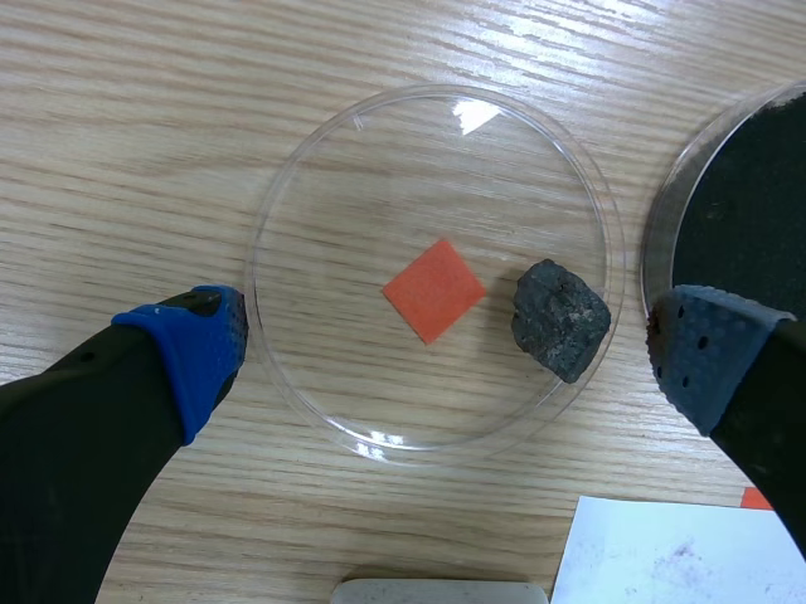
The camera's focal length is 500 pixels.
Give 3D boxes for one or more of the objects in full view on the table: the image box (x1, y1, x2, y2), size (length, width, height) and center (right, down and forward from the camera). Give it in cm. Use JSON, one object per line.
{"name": "gray plastic object", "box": [647, 286, 795, 435], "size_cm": [2.6, 0.5, 5.8], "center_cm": [5.5, 0.8, 10.8]}

